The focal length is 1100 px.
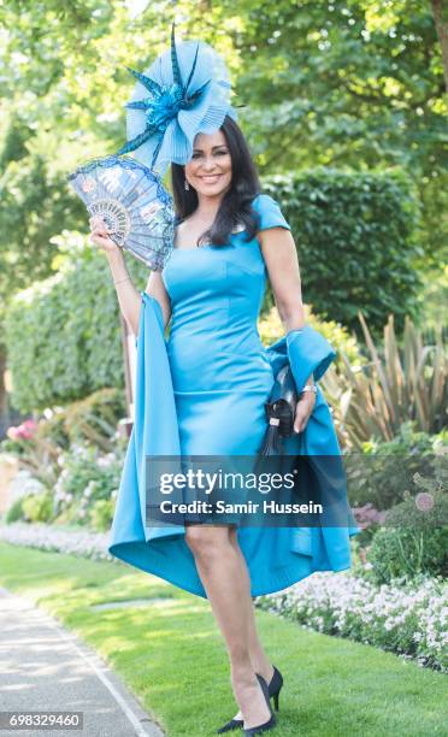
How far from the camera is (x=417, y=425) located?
26.5 ft

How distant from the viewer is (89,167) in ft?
13.1

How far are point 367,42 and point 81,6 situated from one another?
5.65m

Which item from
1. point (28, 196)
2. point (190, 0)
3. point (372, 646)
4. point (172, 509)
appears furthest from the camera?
point (28, 196)

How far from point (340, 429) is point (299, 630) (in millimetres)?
2476

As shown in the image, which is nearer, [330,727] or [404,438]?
[330,727]

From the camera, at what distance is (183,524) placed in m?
3.59

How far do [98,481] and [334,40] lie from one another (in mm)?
5777

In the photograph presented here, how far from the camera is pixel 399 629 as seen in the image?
16.7 ft

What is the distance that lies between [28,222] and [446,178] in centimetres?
1408

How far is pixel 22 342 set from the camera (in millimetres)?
17766

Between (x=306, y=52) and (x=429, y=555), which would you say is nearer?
(x=429, y=555)

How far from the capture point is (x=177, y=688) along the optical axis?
15.0 ft

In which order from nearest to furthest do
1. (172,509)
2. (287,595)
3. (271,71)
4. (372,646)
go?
(172,509) → (372,646) → (287,595) → (271,71)

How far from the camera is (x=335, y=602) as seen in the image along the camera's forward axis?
19.0ft

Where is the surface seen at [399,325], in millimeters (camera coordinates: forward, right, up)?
(12109, 1930, 471)

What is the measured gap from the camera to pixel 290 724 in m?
3.77

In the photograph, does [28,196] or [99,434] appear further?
[28,196]

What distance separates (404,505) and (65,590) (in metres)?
3.34

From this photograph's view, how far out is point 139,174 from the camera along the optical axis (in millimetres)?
3986

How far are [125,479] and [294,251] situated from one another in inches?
39.6

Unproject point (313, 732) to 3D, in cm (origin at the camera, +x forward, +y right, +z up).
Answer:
(367, 30, -121)

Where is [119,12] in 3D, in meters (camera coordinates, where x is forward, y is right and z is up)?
(10.19, -0.97, 3.30)
